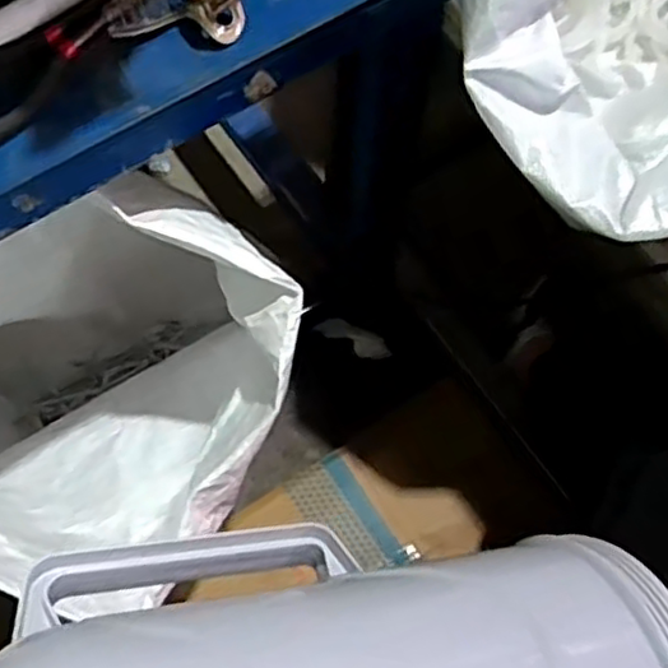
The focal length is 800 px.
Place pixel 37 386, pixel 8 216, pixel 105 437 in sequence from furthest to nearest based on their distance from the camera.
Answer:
pixel 37 386 > pixel 105 437 > pixel 8 216

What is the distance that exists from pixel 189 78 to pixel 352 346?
1.685 ft

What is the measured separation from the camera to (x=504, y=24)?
528 millimetres

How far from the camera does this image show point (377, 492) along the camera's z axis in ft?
3.129

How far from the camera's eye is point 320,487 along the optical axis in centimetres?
93.2

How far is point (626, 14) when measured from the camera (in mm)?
648

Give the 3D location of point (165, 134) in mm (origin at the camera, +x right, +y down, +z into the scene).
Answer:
(-119, -139, 568)

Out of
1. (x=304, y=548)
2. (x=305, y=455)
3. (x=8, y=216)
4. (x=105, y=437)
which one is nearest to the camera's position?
(x=304, y=548)

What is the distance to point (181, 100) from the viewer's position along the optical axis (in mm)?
556

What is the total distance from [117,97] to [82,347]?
0.623 meters

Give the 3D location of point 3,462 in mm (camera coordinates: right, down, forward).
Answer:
(-371, 144, 869)

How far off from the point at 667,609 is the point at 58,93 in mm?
477

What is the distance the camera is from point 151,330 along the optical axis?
1153mm

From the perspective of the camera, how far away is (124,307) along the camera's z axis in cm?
113.5

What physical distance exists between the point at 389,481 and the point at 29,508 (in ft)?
1.372

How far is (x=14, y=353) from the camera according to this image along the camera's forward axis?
3.463ft

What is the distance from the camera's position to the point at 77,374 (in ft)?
3.613

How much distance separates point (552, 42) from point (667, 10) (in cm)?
14.7

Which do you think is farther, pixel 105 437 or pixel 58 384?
pixel 58 384

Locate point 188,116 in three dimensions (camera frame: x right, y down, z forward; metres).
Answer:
(-0.103, -0.151, 0.570)

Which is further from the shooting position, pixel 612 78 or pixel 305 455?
pixel 305 455

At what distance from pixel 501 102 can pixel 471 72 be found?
1.13 inches

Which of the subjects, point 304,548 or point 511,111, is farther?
point 511,111
